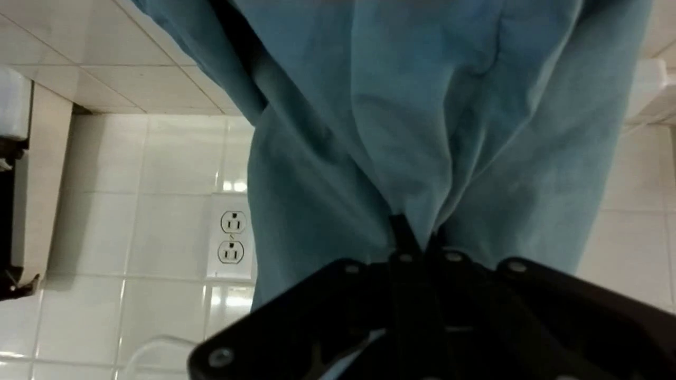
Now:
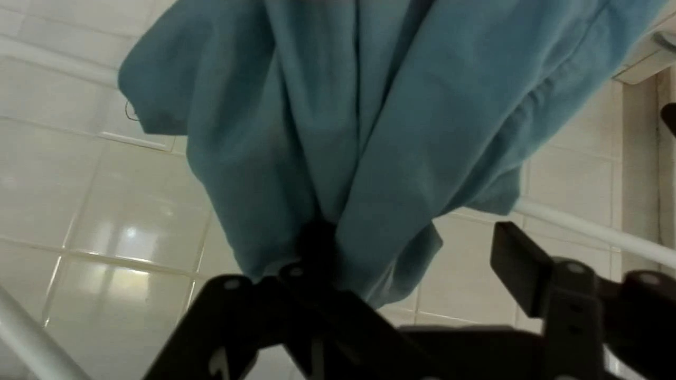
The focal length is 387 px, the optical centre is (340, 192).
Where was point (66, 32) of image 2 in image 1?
[164, 201]
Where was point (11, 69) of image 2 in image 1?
[135, 239]
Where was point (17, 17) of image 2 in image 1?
[130, 198]
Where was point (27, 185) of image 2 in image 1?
[163, 326]
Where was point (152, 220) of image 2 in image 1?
hidden
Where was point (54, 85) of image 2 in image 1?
[164, 245]
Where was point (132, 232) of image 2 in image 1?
hidden
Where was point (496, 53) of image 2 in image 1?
out of view
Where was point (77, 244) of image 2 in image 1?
hidden
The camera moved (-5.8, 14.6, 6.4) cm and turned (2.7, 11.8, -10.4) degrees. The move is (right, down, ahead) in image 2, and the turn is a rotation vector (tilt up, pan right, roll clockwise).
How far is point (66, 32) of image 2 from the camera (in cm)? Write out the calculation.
Same point in image 1: (164, 201)
Lens distortion: small
With the camera's turn undone = (164, 201) rotated by (-2.7, -11.8, 10.4) degrees = (56, 178)
Shift in y = 178 − 32 = 146 px
Pixels from centre = 178 − 192 = -14 px
Depth = (focal length × move down − pixels from centre × move ahead) ÷ shift = (387 × 14.6 − (-14) × 6.4) ÷ 146 = (5650.2 − (-89.6)) ÷ 146 = 5739.8 ÷ 146 = 39.3 cm
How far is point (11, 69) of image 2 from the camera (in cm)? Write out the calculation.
Same point in image 1: (135, 239)
Lens distortion: small
With the camera's turn undone = (135, 239) rotated by (-2.7, -11.8, 10.4) degrees = (9, 214)
Shift in y = 214 − 69 = 145 px
Pixels from centre = 214 − 192 = 22 px
Depth = (focal length × move down − pixels from centre × move ahead) ÷ shift = (387 × 14.6 − 22 × 6.4) ÷ 145 = (5650.2 − 140.8) ÷ 145 = 5509.4 ÷ 145 = 38.0 cm
